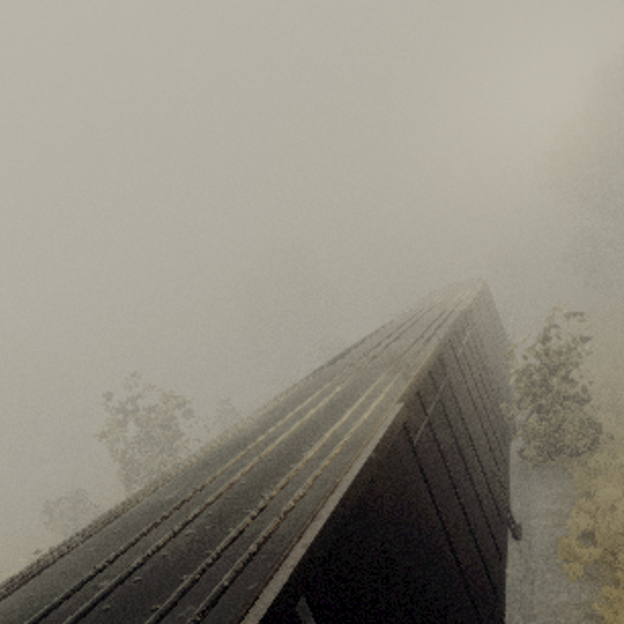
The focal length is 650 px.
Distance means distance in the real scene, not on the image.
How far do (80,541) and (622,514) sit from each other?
40.8ft

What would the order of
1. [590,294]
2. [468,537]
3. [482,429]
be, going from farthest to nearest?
[590,294], [482,429], [468,537]

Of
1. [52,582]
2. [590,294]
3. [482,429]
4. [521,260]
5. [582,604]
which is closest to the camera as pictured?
[52,582]

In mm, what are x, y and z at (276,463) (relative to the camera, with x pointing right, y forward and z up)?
(-333, 5821, -1414)

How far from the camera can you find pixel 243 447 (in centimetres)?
686

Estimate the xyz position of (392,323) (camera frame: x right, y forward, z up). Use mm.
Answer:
(2201, 18249, -430)

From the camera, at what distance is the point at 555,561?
12.5 meters

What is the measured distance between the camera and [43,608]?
366 centimetres

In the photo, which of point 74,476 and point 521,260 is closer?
point 74,476

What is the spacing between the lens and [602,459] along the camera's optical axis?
16786mm

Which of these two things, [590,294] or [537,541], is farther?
[590,294]

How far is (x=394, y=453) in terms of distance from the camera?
684 cm

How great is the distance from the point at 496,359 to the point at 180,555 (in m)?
18.1

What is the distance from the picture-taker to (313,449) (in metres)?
5.97

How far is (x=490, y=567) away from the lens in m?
9.17

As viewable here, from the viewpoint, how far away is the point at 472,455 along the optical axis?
10995 mm

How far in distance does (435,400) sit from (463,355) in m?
4.98
